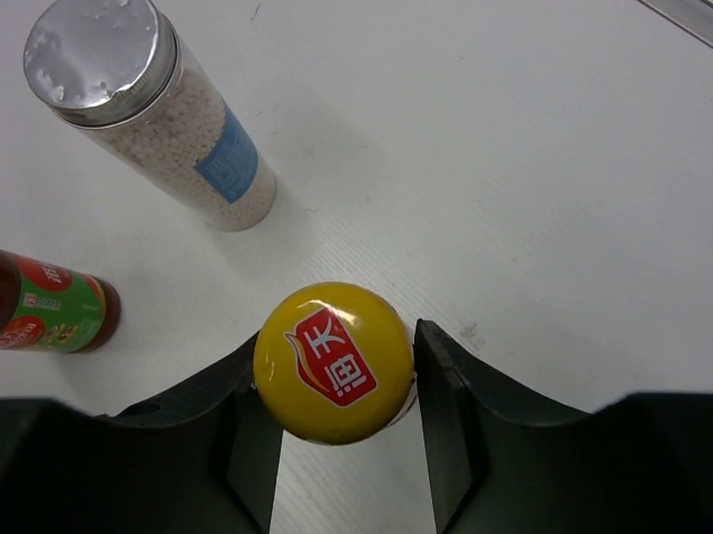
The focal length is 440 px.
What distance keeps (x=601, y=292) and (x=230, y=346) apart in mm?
233

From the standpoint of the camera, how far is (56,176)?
324mm

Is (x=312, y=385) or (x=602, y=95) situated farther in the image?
(x=602, y=95)

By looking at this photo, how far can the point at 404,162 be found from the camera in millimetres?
297

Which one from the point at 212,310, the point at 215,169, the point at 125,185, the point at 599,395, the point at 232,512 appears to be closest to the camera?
the point at 232,512

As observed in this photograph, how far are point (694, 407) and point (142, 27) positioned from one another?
0.191 m

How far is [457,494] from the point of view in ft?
0.270

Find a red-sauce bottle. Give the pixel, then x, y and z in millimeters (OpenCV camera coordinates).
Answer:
[332,362], at (-4, 20, 89)

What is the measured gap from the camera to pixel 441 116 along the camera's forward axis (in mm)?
302

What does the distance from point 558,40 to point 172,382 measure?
13.83 inches

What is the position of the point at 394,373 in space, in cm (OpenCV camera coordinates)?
(0.9, 2.2, 9.1)

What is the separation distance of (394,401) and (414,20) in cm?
31.4

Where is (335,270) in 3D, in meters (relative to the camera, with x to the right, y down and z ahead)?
(-0.011, 0.004, 0.285)

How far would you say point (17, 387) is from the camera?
11.41 inches

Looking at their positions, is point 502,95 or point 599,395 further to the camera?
point 502,95

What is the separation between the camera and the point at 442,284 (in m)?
0.276

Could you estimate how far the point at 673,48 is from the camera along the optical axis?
0.296 metres

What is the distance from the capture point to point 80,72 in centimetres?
15.9
